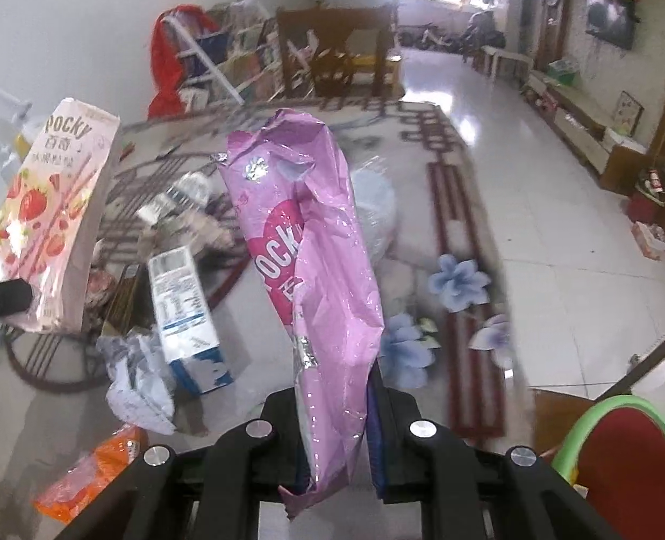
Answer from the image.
Q: farther from camera: pixel column 485, row 238 or pixel column 578, row 163?
A: pixel column 578, row 163
Q: Give the depth of pixel column 463, row 57 relative to the camera. Measure in cm.
A: 411.3 centimetres
Q: What distance separates pixel column 314, row 401 from the camera? Measure in cm.
A: 7.8 centimetres
